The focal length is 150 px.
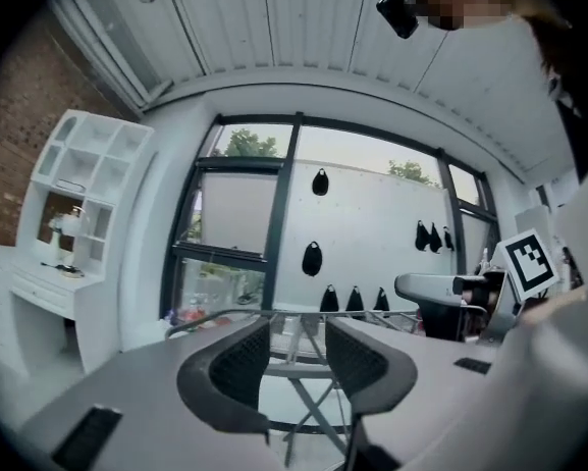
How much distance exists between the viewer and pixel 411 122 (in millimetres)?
1122

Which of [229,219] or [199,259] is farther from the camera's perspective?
[229,219]

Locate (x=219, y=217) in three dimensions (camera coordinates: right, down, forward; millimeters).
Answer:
(-656, -160, 1291)

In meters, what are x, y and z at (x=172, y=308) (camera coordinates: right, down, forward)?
(-1.075, 0.633, 1.086)

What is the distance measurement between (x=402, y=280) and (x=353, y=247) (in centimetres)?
101.2

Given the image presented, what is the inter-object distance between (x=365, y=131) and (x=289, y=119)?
78.6 cm

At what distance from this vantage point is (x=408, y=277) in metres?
0.155

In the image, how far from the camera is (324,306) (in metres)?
1.002

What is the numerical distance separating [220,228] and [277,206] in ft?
1.833

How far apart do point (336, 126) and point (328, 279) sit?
1.471m

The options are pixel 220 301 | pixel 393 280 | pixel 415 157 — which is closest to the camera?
pixel 393 280

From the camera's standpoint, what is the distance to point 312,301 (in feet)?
3.462

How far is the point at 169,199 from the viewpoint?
1081 millimetres

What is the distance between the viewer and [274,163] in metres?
1.211

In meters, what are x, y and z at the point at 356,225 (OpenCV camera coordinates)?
(0.485, -0.078, 1.153)

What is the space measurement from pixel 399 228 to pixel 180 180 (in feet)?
6.334

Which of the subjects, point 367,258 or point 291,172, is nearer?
point 367,258

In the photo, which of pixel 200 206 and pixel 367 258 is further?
pixel 200 206

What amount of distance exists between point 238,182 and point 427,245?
1.755 metres

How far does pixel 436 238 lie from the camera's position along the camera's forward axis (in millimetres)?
1055

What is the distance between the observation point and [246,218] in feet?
4.160

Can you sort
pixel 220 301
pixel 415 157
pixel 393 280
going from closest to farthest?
pixel 393 280 < pixel 220 301 < pixel 415 157

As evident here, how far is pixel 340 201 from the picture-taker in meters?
1.204
